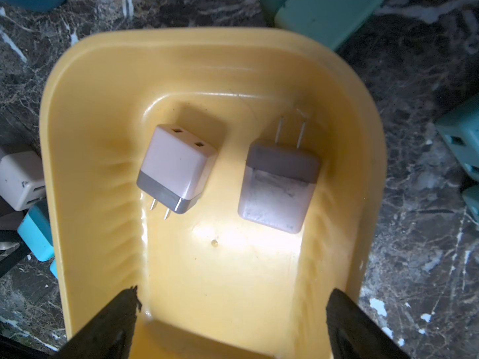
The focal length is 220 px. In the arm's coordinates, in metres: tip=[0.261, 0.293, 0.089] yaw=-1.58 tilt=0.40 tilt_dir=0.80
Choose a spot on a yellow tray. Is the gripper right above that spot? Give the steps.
Yellow tray: at (236, 282)
Where the gripper would land: (260, 224)
Error right in the image ≈ -0.019 m
Error up in the image ≈ -0.049 m
Image right, in the arm's axes = (cos(yaw), sin(yaw)) = (cos(-1.58), sin(-1.58)) = (-0.009, -1.000)
Image up, in the arm's axes = (-sin(yaw), cos(yaw)) = (1.000, -0.009)
Move = error right × image right + error up × image up = -0.019 × (-0.009, -1.000) + (-0.049) × (1.000, -0.009) = (-0.049, 0.019) m
Goal = tip + move = (0.261, 0.293) + (-0.049, 0.019) = (0.212, 0.312) m
Distance to move = √((-0.049)² + 0.019²) = 0.053 m
Lined up (within 0.02 m)? 0.053 ≥ 0.02, so no
